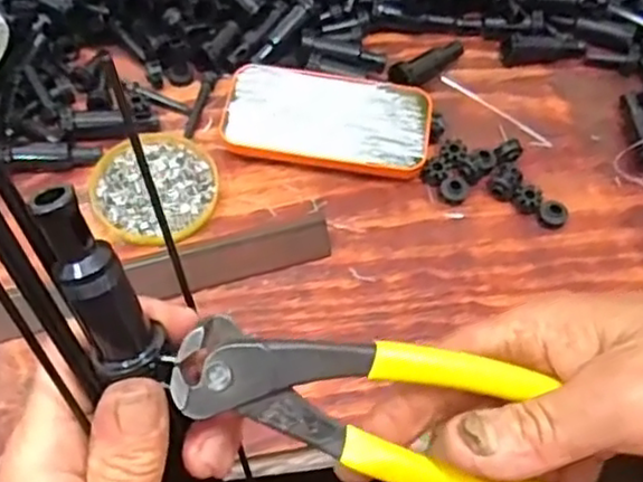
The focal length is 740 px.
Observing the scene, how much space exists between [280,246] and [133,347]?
254 millimetres

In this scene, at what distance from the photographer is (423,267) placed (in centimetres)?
48.7

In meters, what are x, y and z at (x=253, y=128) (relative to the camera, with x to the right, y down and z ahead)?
(-0.048, -0.079, 0.518)

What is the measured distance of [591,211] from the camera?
0.52m

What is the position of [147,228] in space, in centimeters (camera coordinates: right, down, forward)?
(-11.6, -0.8, 48.8)

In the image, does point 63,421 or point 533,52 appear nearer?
point 63,421

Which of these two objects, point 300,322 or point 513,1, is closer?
point 300,322

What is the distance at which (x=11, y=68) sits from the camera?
54.1cm

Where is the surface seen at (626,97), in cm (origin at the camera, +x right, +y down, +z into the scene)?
(23.3, -10.9, 56.7)

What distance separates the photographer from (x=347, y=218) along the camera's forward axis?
509mm

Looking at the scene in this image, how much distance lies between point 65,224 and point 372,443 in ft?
0.40

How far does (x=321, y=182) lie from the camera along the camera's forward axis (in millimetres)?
519

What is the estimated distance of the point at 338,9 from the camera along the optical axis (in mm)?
593

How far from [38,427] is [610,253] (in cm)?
40.0

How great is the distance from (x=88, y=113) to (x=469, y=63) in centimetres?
29.9

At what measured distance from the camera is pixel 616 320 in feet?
0.76

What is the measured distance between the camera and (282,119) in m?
0.52

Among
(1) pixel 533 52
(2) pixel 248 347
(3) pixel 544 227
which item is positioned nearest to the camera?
(2) pixel 248 347

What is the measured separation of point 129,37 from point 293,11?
129 mm

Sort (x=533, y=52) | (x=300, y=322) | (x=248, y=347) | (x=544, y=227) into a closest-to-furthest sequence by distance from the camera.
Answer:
(x=248, y=347) → (x=300, y=322) → (x=544, y=227) → (x=533, y=52)

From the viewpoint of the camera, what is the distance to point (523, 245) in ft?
1.63

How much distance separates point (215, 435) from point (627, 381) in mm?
135
